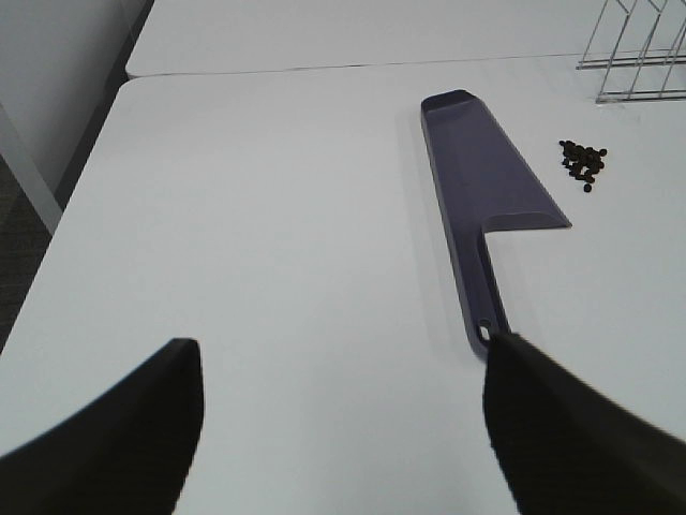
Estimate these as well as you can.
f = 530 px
| the dustpan at [482, 193] left-right relation to gripper | right |
| distance camera to the dustpan at [482, 193] | 50.6 cm |
